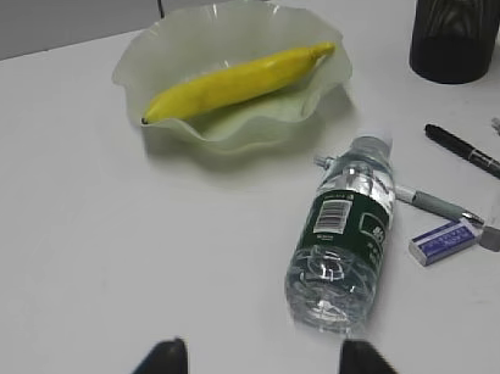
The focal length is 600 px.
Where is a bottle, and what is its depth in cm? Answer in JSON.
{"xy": [333, 274], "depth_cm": 37.5}
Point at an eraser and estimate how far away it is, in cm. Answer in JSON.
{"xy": [457, 235], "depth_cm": 44.4}
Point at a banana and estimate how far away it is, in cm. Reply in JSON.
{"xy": [245, 81], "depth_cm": 55.6}
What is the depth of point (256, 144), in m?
0.54
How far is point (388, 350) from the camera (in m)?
0.40
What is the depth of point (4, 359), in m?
0.41
